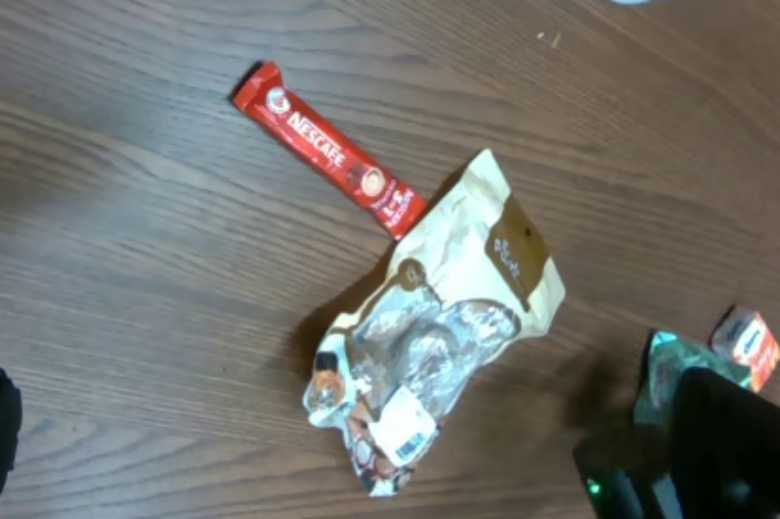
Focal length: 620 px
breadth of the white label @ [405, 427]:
3.8 centimeters
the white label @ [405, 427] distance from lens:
41.9 centimeters
